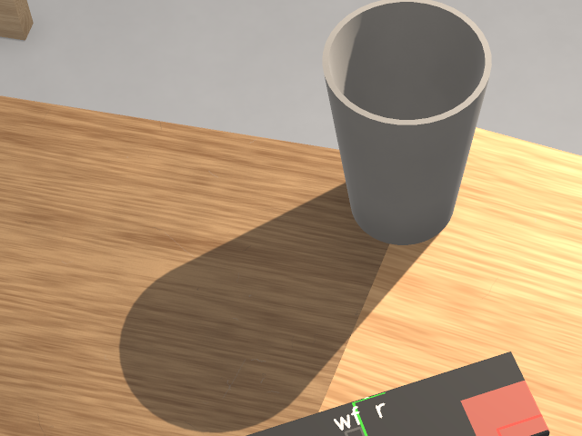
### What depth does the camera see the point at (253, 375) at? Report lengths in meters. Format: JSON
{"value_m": 0.692}

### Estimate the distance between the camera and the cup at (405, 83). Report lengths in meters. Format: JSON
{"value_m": 0.714}

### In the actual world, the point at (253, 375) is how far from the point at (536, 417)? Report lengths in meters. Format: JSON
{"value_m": 0.144}

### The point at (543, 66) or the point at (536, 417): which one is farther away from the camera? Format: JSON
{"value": "point at (543, 66)"}

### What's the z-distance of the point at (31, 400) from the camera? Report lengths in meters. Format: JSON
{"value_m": 0.690}

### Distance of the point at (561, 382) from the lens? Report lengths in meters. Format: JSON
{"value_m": 0.682}

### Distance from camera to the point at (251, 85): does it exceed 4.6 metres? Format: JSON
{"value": false}

